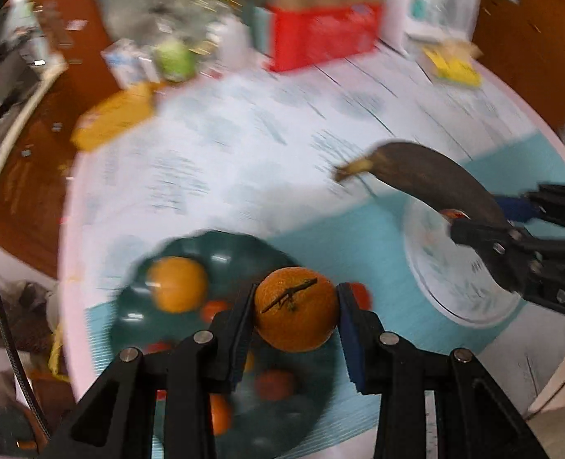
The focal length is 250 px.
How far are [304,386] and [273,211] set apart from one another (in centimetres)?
19.0

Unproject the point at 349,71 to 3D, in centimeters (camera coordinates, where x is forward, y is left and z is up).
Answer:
(43.5, -13.6, 32.6)

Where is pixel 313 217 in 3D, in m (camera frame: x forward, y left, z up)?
(0.283, -0.035, 0.013)

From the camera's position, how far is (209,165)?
33.4 cm

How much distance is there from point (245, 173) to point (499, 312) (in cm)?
36.7

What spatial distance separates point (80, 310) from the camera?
24.8cm

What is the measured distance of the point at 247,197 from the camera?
11.92 inches

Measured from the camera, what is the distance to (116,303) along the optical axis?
0.733 ft

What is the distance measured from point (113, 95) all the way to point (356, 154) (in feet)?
1.911

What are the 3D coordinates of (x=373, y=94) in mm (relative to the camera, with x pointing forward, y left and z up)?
(390, -162, 243)

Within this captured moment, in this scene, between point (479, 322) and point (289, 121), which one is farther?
point (289, 121)

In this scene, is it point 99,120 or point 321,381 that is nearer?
point 321,381

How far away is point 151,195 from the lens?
1.048ft

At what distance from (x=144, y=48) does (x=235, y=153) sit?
1.206 feet

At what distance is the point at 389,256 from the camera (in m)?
0.255

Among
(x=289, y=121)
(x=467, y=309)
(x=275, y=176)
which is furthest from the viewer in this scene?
(x=289, y=121)

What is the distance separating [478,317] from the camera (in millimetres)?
209

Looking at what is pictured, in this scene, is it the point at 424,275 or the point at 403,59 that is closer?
the point at 424,275

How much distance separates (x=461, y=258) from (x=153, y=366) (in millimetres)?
309

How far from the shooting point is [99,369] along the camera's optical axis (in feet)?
0.696

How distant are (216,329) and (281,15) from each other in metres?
0.456

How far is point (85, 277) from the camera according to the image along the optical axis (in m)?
0.269

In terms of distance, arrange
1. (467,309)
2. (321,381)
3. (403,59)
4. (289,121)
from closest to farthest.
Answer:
1. (321,381)
2. (467,309)
3. (289,121)
4. (403,59)
